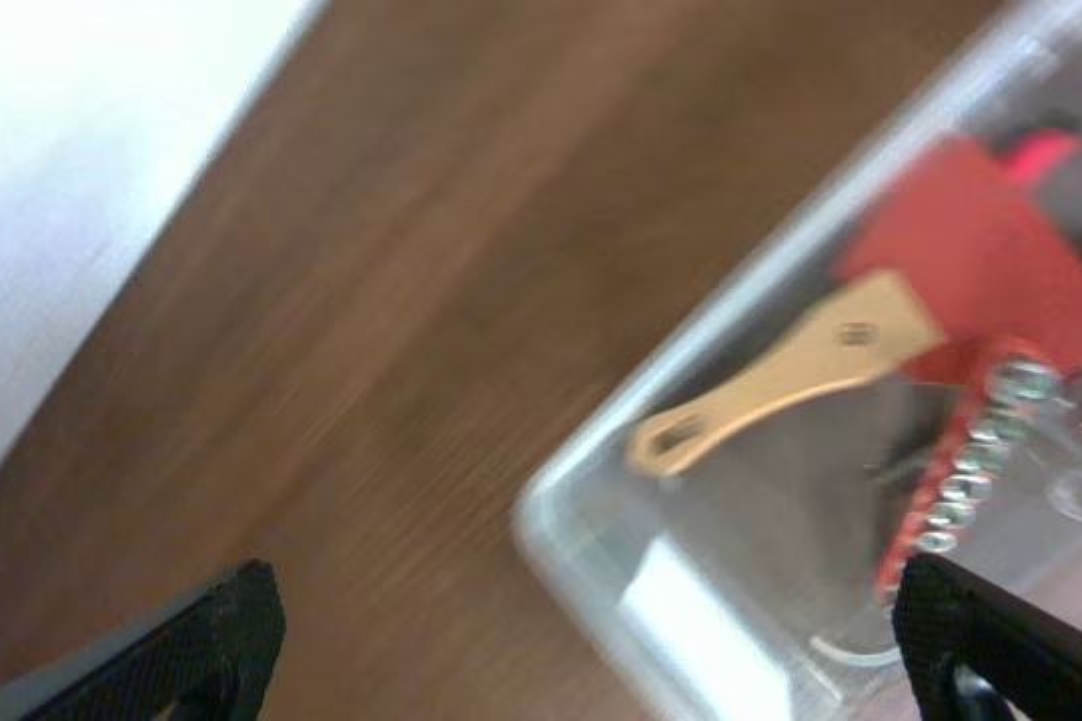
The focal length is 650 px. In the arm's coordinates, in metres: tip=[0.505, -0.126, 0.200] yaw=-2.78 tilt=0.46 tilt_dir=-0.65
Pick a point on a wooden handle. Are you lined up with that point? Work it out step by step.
Wooden handle: pixel (868, 327)
Where the gripper would land: (699, 413)
Error right in the picture ≈ 0.064 m
Error up in the picture ≈ 0.038 m
Picture right, in the arm's axes = (cos(yaw), sin(yaw)) = (cos(-2.78), sin(-2.78)) = (-0.935, -0.354)
Picture up, in the arm's axes = (-sin(yaw), cos(yaw)) = (0.354, -0.935)
Move = error right × picture right + error up × picture up = 0.064 × (-0.935, -0.354) + 0.038 × (0.354, -0.935) = (-0.046, -0.058) m
Goal = tip + move = (0.505, -0.126) + (-0.046, -0.058) = (0.459, -0.184) m
Length of the move = √((-0.046)² + (-0.058)²) = 0.074 m
Lined up (within 0.02 m)? 0.074 ≥ 0.02, so no
